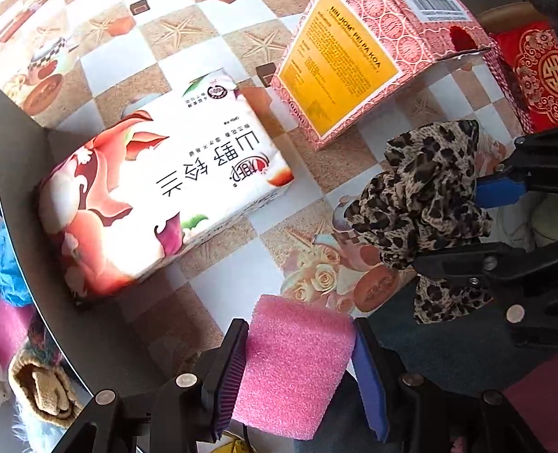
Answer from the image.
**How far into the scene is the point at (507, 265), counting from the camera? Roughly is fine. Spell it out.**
eight centimetres

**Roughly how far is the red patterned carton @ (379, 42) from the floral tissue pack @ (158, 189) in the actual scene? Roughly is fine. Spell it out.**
fourteen centimetres

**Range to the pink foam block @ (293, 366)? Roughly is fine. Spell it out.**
ten centimetres

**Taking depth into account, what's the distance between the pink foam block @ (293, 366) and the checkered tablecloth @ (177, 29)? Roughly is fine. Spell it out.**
thirty centimetres

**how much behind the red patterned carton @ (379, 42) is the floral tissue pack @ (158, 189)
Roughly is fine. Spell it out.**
three centimetres

